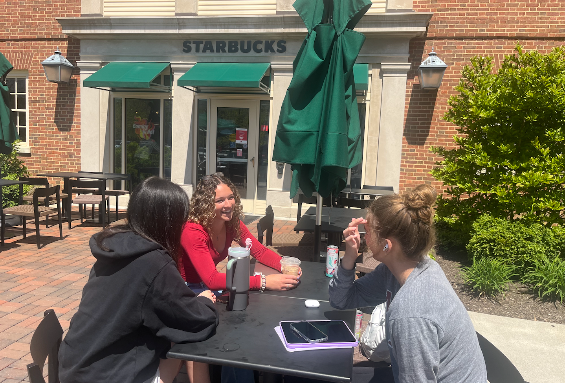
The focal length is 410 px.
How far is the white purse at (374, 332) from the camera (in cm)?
254.9
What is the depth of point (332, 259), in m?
2.787
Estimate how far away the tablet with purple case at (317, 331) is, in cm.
188.5
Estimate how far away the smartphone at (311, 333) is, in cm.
191.3
